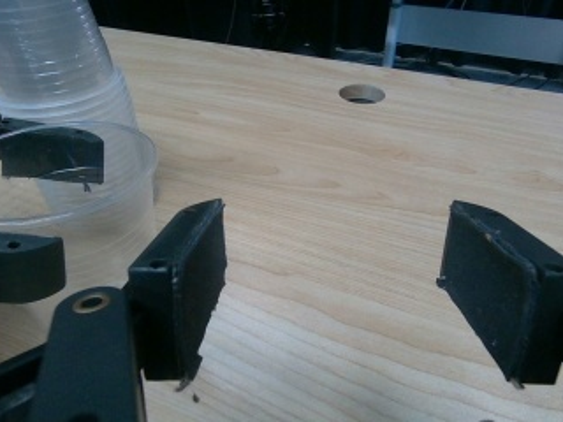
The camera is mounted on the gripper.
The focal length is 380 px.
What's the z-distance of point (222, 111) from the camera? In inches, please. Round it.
15in

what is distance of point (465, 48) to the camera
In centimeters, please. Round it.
149cm

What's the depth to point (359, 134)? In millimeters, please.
348mm

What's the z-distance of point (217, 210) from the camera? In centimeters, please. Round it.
10cm

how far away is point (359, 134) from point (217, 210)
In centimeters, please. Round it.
27cm

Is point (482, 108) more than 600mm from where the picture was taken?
no

